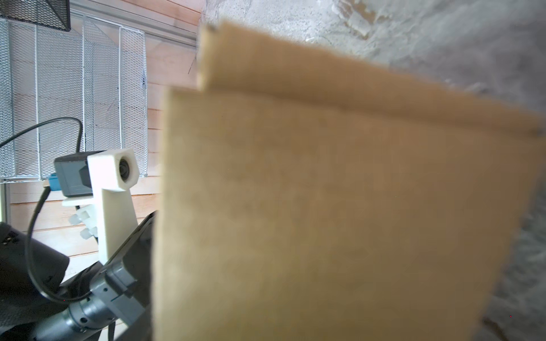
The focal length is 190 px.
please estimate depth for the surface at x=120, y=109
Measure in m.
Around 0.500 m.

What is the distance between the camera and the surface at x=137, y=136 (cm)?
About 47.3 cm.

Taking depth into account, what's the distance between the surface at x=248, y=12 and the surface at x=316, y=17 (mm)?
About 145 mm apart.

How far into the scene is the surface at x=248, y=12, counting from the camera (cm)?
Depth: 25.1 cm.

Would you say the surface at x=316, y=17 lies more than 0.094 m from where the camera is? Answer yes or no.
yes

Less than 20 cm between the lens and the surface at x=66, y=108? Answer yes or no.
no

